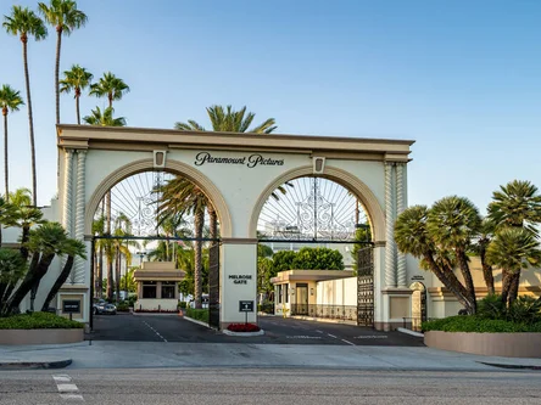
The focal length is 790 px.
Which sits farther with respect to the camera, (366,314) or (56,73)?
(56,73)

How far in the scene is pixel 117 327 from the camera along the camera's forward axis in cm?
3798

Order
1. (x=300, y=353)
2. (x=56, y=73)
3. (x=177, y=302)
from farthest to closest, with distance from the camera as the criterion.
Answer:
(x=177, y=302) > (x=56, y=73) > (x=300, y=353)

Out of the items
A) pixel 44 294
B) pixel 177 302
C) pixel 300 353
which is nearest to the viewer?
pixel 300 353

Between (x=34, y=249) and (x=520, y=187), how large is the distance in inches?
727

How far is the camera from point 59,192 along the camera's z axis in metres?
34.9

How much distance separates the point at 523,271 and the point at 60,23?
3577 centimetres

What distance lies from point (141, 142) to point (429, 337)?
14965 millimetres

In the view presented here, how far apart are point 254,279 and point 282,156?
19.4 feet

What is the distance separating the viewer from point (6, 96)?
56.2 m

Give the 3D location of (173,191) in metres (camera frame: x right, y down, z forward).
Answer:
(-5.64, -0.64, 45.91)

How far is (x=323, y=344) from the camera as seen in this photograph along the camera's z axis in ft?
101

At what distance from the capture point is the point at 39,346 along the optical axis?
87.9 ft

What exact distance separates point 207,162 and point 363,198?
773 cm

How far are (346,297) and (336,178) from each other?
13879mm

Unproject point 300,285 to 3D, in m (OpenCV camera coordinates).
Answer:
(2.40, 6.69, 63.92)

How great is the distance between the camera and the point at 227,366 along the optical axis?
22676 millimetres

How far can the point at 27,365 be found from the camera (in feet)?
66.1

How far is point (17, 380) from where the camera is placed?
1545cm

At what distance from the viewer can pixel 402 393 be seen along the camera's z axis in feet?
50.4

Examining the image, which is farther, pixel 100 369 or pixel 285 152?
pixel 285 152

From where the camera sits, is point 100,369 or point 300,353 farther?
point 300,353

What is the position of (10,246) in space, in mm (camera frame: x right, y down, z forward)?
(-11060, 1866, 33299)
